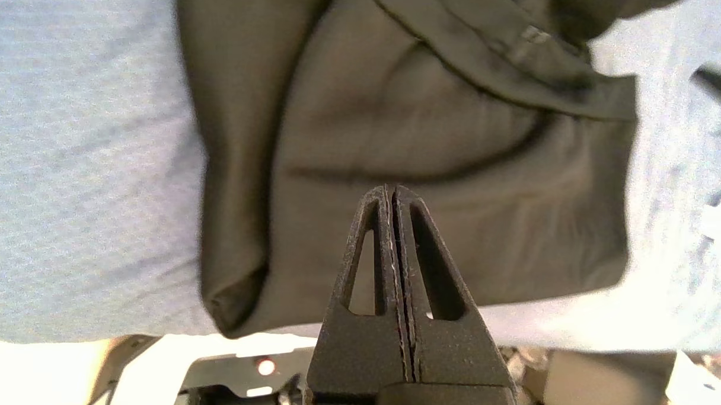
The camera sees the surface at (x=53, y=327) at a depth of 26.1 centimetres.
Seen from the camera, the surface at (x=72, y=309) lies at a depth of 25.6 centimetres.
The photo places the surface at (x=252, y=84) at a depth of 24.4 centimetres.
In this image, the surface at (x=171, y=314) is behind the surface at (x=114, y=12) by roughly 6.2 centimetres.
